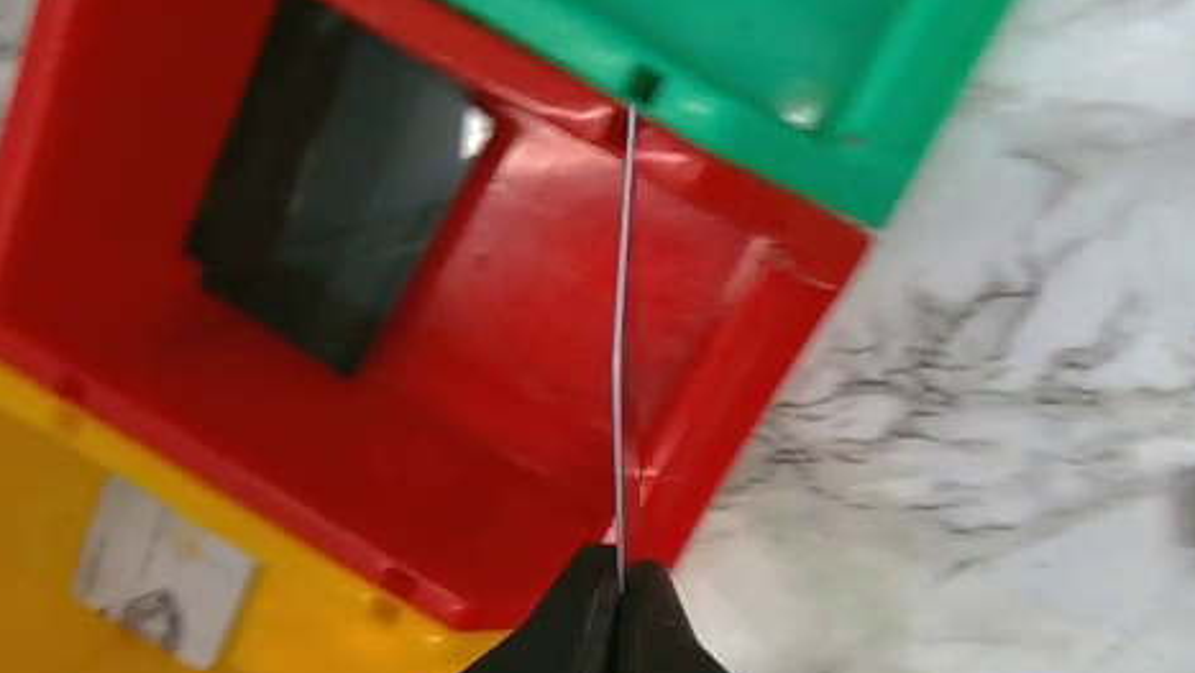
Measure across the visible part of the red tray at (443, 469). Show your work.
Physical size: about 16.1 cm
Edge pixels: (23, 73), (608, 407)
Size in pixels = sqrt((608 - 23)^2 + (407 - 73)^2) = 674 px
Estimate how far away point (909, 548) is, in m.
0.292
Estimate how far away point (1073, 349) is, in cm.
26.7
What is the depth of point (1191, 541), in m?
0.276
